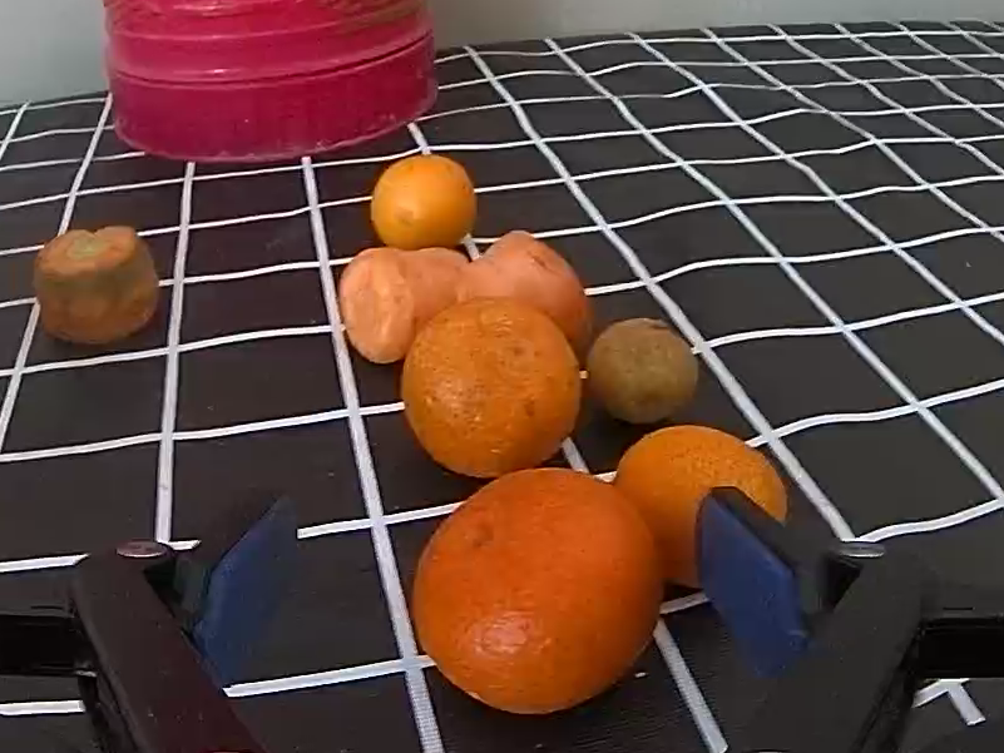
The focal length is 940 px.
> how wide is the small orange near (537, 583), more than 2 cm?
yes
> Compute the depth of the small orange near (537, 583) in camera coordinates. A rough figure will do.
14 cm
